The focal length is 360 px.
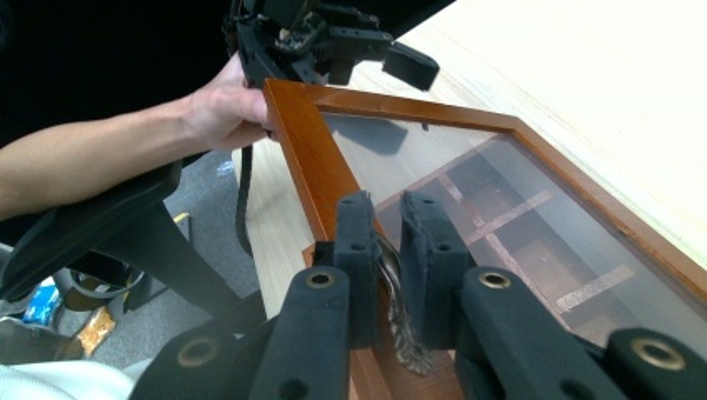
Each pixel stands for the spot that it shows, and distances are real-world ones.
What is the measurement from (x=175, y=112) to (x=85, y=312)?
1829mm

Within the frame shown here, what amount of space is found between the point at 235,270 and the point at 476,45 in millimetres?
1218

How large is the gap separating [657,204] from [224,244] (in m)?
1.46

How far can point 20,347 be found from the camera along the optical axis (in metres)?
1.58

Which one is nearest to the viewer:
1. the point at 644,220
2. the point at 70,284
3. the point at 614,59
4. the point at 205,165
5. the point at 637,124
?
the point at 644,220

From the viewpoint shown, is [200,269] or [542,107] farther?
[200,269]

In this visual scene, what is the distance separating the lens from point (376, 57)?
27.6cm

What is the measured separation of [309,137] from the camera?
17.6cm

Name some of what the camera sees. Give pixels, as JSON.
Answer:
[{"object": "ornate metal clasp", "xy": [402, 329]}]

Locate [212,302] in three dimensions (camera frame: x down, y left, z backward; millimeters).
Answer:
(167, 228, -591)

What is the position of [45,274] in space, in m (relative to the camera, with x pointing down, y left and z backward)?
(0.084, 0.352, -0.413)

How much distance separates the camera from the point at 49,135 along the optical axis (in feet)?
1.18

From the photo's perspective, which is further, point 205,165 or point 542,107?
point 205,165

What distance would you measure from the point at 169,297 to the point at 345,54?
1.53 meters

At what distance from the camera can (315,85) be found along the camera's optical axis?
0.22 metres

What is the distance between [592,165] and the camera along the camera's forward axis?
0.29 metres

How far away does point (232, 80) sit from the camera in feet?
0.89

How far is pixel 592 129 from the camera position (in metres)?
0.31
